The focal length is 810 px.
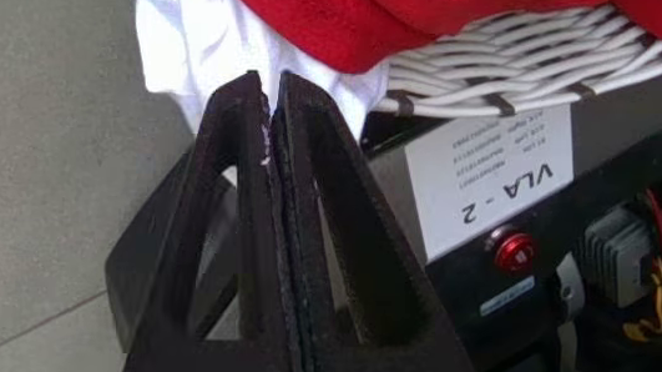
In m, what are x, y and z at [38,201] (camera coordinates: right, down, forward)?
(-0.233, 0.013, 0.616)

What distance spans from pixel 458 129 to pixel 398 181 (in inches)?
1.58

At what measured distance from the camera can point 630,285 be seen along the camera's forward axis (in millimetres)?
716

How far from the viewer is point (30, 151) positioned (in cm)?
58.8

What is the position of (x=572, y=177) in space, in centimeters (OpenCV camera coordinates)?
(13.6, -0.6, 49.9)

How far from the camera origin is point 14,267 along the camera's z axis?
2.096 ft

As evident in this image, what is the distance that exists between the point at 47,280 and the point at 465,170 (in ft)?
1.275

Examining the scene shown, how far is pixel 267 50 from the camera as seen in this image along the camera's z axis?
0.752 ft

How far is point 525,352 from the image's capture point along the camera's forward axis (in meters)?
0.658

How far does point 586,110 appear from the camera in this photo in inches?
18.45

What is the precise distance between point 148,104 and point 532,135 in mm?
297

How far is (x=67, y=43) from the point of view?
0.555 m

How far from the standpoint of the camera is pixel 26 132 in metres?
0.578

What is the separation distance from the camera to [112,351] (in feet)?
2.438

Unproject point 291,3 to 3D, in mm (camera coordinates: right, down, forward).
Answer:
(-12, -50, 222)

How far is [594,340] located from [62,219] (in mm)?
437
